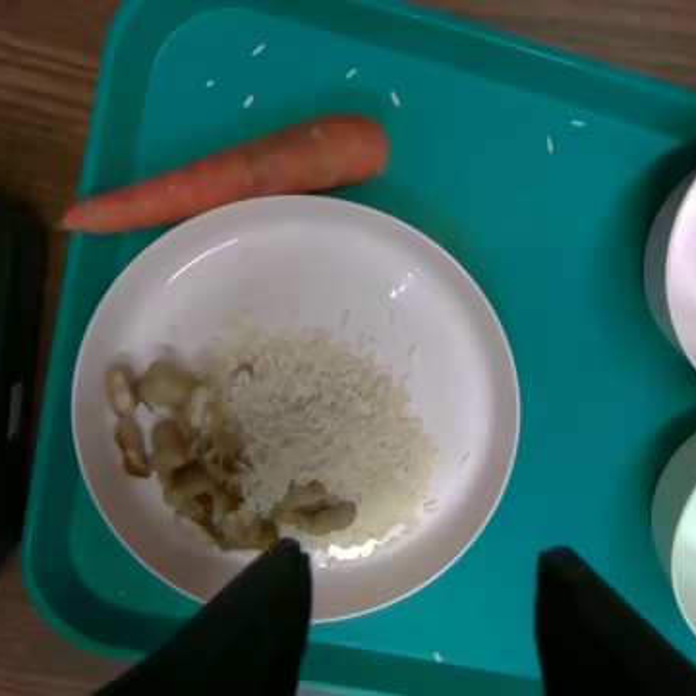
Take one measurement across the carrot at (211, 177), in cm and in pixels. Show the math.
Actual size ≈ 12.3 cm
Edges: (68, 210), (387, 139)
Size in pixels = sqrt((387 - 68)^2 + (210 - 139)^2) = 327 px
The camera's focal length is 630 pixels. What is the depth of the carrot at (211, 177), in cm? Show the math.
Depth = focal length * actual size / size in pixels = 630 * 12.3 / 327 = 23.7 cm
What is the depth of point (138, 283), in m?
0.25
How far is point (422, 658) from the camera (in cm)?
31.1
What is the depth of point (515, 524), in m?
0.30
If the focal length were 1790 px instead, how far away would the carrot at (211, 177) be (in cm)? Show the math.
Depth = focal length * actual size / size in pixels = 1790 * 12.3 / 327 = 67.3 cm
